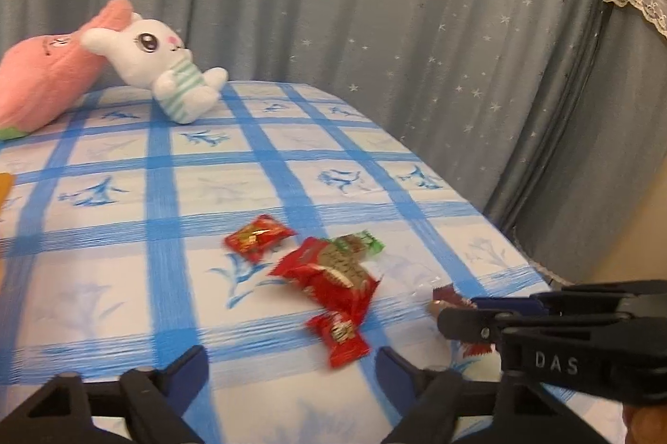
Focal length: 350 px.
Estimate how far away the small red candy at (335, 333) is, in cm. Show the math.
Actual span ≈ 3.4 cm
Edge pixels: (324, 313), (352, 361)
Span in the image = sqrt((352 - 324)^2 + (361 - 313)^2) = 56 px
Depth = focal length * actual span / span in the image = 350 * 3.4 / 56 = 21.2 cm
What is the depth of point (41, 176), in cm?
28.7
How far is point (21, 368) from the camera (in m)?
0.155
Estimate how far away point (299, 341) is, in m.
0.211
